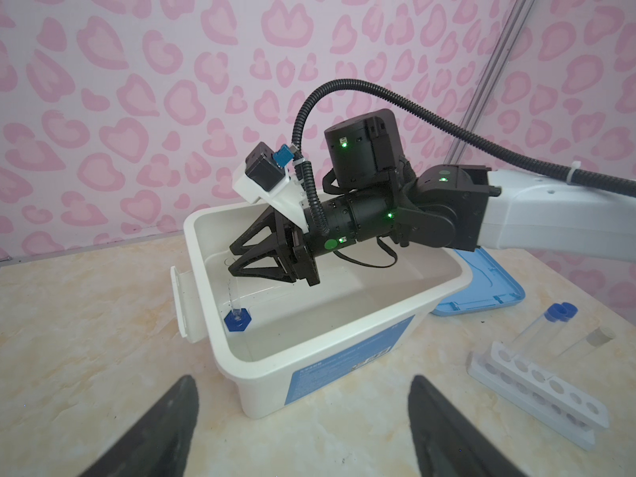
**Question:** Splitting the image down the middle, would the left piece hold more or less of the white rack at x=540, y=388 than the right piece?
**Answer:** less

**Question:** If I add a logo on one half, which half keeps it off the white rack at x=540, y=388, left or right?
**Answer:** left

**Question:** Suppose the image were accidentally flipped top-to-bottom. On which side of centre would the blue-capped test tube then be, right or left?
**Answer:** right

